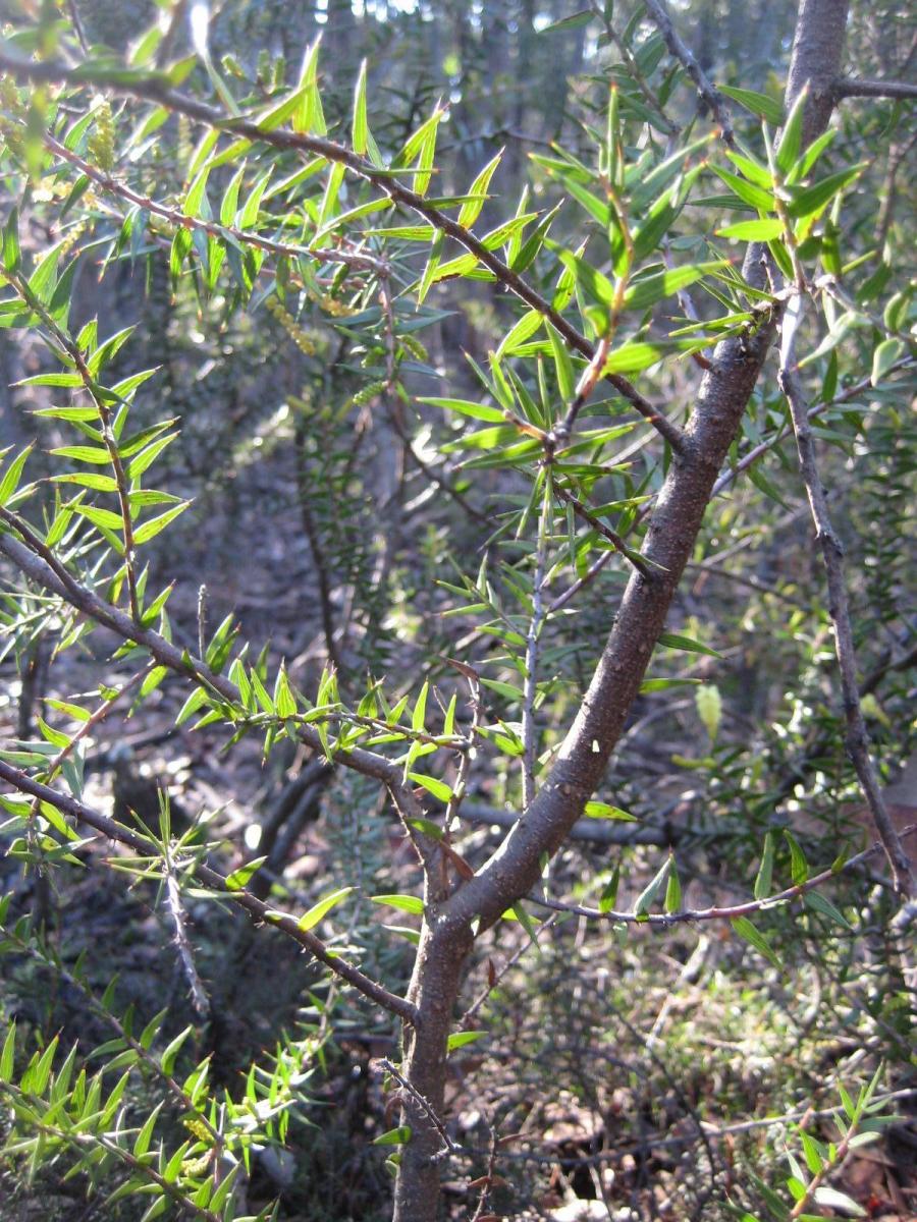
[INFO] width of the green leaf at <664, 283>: 0.6 centimetres
